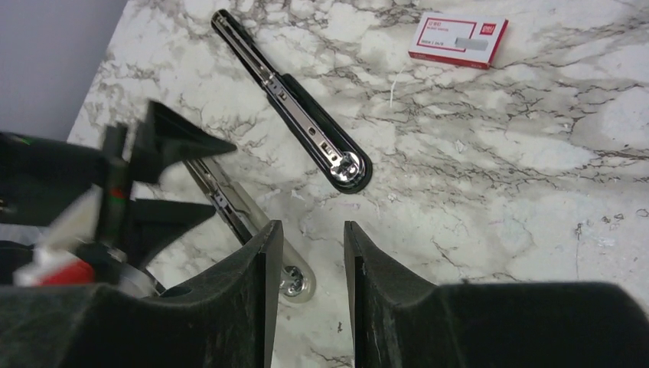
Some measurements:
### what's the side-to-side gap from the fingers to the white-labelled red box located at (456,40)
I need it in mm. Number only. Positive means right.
+114

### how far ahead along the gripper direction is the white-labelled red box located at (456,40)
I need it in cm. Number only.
18.8

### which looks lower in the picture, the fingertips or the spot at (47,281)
the spot at (47,281)

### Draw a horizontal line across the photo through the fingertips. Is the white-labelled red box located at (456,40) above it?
yes

